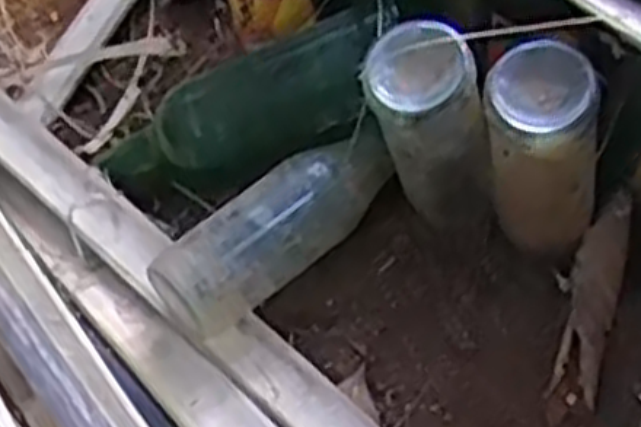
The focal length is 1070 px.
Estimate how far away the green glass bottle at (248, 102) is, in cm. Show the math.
Edges: (107, 175), (396, 19)
Real span ≈ 21.2 cm
Span in the image = √((396 − 107)² + (175 − 19)²) = 328 px
Depth = focal length × real span / span in the image = 1070 × 21.2 / 328 = 69.2 cm
